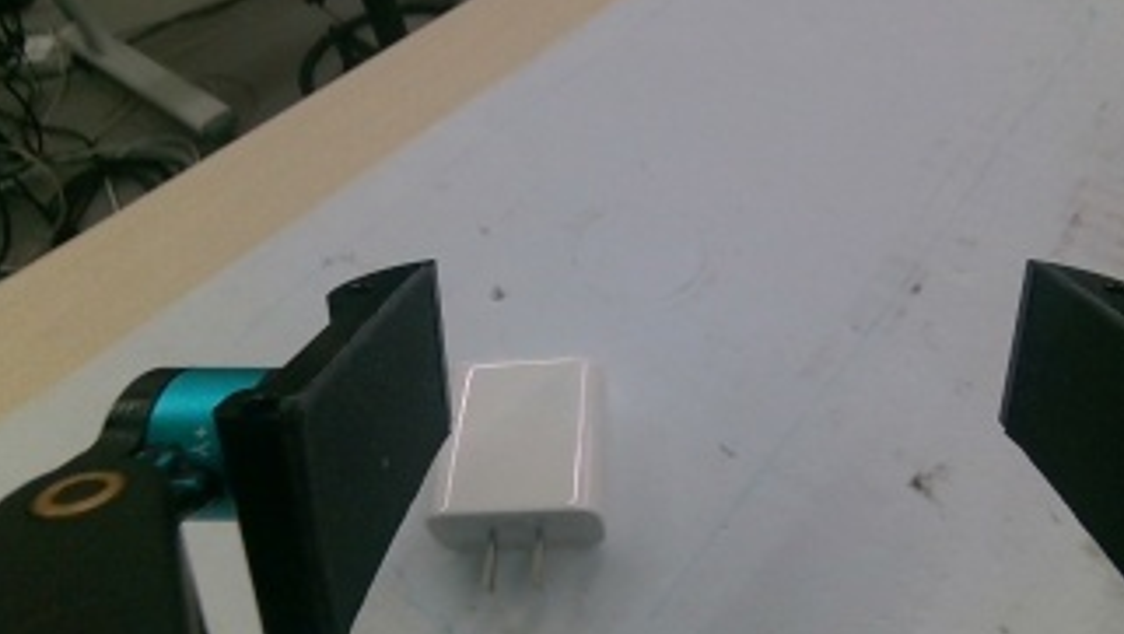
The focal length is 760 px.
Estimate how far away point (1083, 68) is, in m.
0.35
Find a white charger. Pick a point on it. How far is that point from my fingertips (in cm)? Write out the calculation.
Where the fingertips would meet: pixel (723, 348), depth ≈ 11.4 cm
White charger: pixel (516, 488), depth ≈ 19.9 cm
Forward = object depth − fingertip depth = 19.9 − 11.4 = 8.5 cm
Right of the fingertips ≈ -4.7 cm
Down from the fingertips ≈ 4.2 cm
Straight-line distance = √(forward² + right² + down²) = √(8.5² + (-4.7)² + 4.2²) = 10.6 cm
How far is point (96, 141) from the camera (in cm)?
130.9
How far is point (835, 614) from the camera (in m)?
0.20
